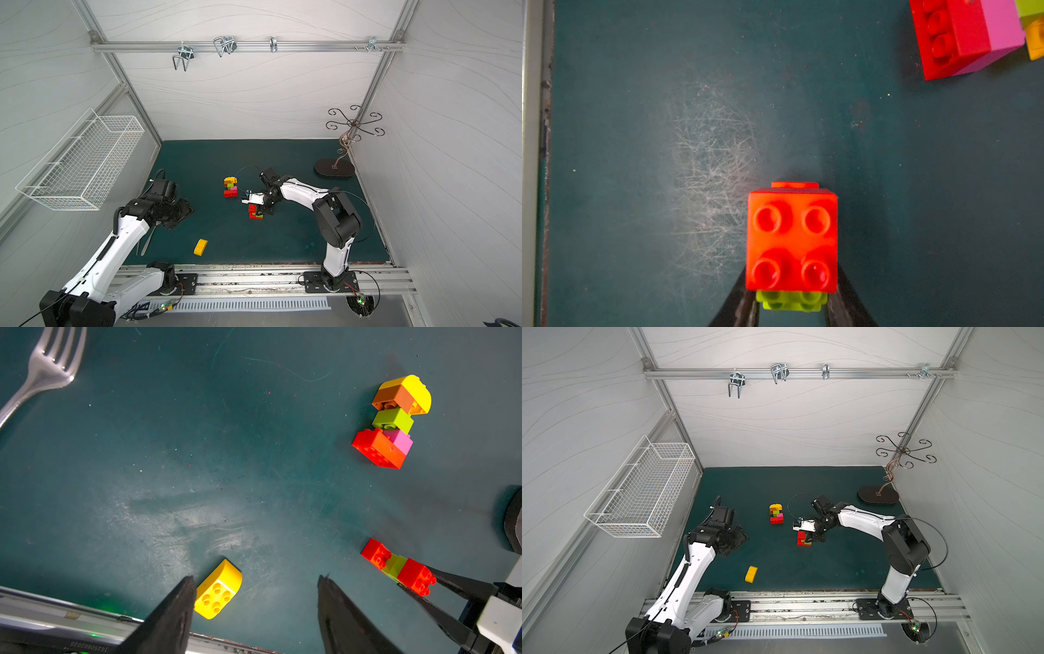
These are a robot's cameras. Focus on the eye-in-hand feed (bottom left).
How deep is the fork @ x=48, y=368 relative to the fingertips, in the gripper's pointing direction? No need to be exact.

Still 4 inches.

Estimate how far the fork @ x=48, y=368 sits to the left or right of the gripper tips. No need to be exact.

From here, 6 inches to the left.

